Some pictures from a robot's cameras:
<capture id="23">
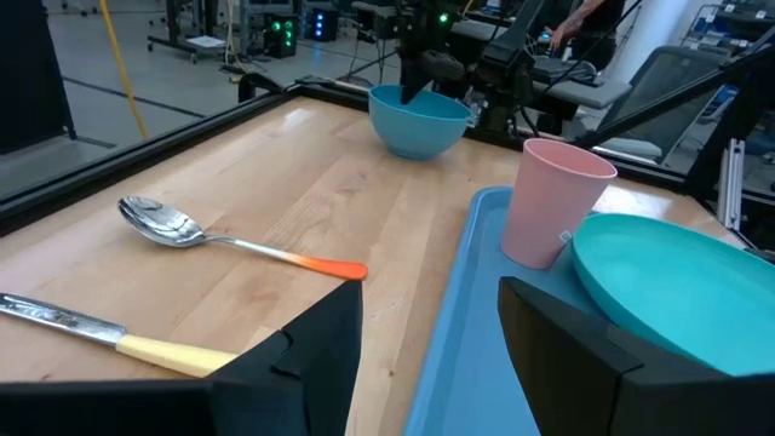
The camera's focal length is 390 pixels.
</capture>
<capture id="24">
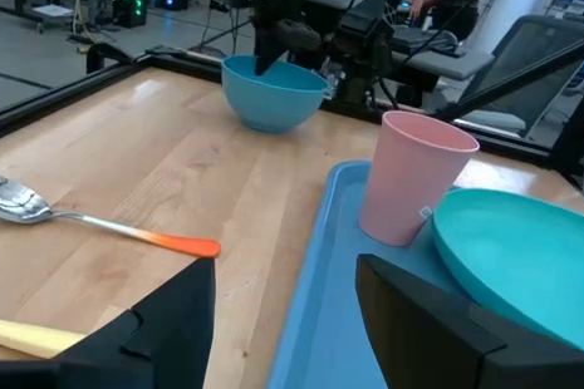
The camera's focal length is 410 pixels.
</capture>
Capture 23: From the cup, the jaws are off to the left as seen in the photo.
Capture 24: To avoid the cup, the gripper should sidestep left.
